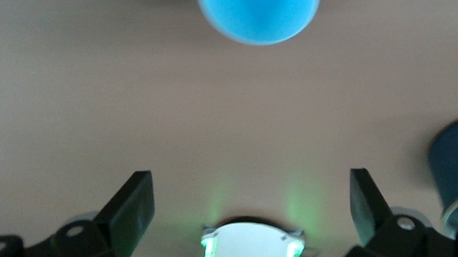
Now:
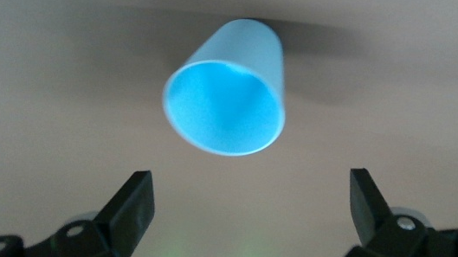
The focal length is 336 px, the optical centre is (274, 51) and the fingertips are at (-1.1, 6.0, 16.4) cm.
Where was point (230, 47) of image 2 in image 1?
out of view
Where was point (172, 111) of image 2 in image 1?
[208, 0]
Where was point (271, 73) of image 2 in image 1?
out of view
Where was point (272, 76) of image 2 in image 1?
out of view
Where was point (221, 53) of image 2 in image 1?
out of view
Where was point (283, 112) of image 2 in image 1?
out of view
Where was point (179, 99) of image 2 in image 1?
out of view
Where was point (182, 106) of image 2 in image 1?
out of view
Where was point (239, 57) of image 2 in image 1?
out of view
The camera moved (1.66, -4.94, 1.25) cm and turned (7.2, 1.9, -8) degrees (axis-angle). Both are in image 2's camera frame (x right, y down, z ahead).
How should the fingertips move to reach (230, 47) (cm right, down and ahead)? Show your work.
In image 1: out of view, so can't triangulate
Estimated depth ≈ 21.3 cm
Right of the camera = (x − centre x) × depth / focal length = (230 − 274) × 21.3 / 336 = -2.8 cm
Down from the camera = (y − centre y) × depth / focal length = (47 − 51) × 21.3 / 336 = -0.3 cm
Offset = (right, down, depth) − fingertips = (-2.8, -0.3, 21.3) − (-1.1, 6.0, 16.4) = (-1.7, -6.3, 4.9) cm
If I closed now, would that point be between the fingertips? no
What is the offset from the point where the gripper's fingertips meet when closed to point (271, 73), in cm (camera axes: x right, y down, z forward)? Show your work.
In image 1: out of view, so can't triangulate
Estimated depth ≈ 21.2 cm
Right of the camera = (x − centre x) × depth / focal length = (271 − 274) × 21.2 / 336 = -0.2 cm
Down from the camera = (y − centre y) × depth / focal length = (73 − 51) × 21.2 / 336 = 1.4 cm
Offset = (right, down, depth) − fingertips = (-0.2, 1.4, 21.2) − (-1.1, 6.0, 16.4) = (0.9, -4.6, 4.8) cm
If I closed now, would that point be between the fingertips? no
